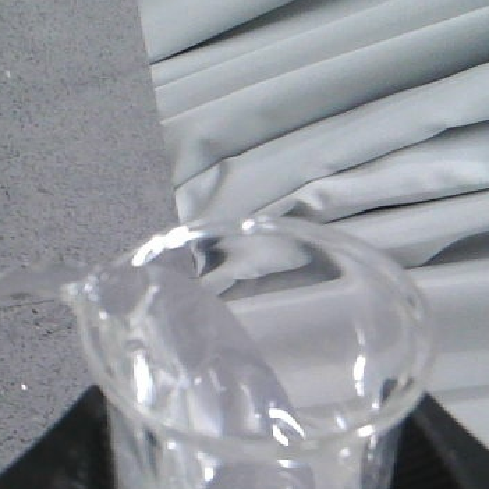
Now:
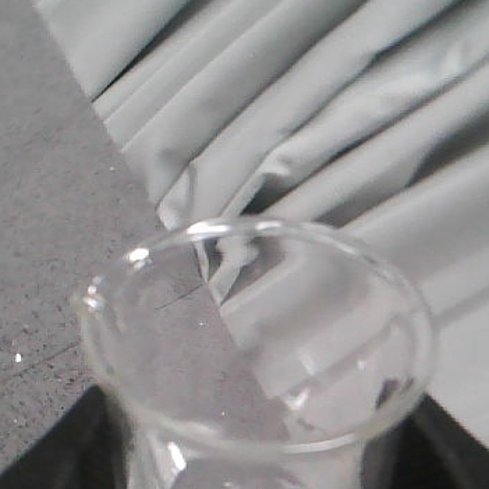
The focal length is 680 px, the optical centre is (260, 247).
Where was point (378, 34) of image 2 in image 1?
[456, 110]
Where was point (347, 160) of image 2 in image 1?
[381, 216]
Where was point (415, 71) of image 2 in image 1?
[477, 158]
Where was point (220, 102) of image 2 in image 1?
[278, 114]
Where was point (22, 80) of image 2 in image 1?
[97, 20]
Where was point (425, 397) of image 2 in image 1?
on the gripper
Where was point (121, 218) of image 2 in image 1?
[142, 188]
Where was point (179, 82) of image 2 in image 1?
[244, 80]
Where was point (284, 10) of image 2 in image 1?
[375, 53]
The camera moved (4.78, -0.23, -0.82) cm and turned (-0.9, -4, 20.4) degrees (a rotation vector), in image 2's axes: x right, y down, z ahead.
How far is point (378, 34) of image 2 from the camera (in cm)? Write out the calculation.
In image 1: (456, 110)
Lens distortion: small
With the camera's turn undone = (456, 110) rotated by (0.9, 4, -20.4) degrees = (444, 26)
Parallax in x = 444 − 378 = 66 px
Pixels from centre = 444 − 260 = 184 px
Depth = (focal length × move right − pixels from centre × move ahead) ÷ parallax = (680 × 4.78 − 184 × (-0.82)) ÷ 66 = (3250.4 − (-150.88)) ÷ 66 = 3401.28 ÷ 66 = 51.5 cm
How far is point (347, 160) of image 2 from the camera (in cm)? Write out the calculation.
In image 1: (381, 216)
Lens distortion: small
With the camera's turn undone = (381, 216) rotated by (0.9, 4, -20.4) degrees = (409, 156)
Parallax in x = 409 − 347 = 62 px
Pixels from centre = 409 − 260 = 149 px
Depth = (focal length × move right − pixels from centre × move ahead) ÷ parallax = (680 × 4.78 − 149 × (-0.82)) ÷ 62 = (3250.4 − (-122.18)) ÷ 62 = 3372.58 ÷ 62 = 54.4 cm
